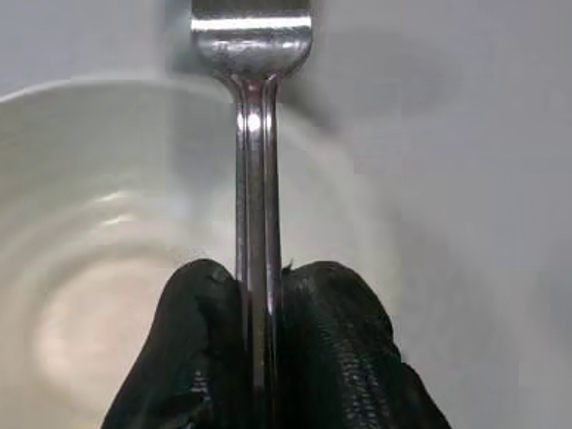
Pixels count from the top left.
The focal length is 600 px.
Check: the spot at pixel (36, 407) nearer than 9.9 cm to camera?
nope
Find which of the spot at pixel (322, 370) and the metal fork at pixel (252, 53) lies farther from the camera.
the metal fork at pixel (252, 53)
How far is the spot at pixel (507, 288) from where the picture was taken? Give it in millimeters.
approx. 241 mm
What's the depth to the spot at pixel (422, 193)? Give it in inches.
approx. 10.8 in
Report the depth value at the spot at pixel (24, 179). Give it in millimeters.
approx. 208 mm
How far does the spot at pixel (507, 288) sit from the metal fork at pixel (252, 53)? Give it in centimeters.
approx. 16.3 cm
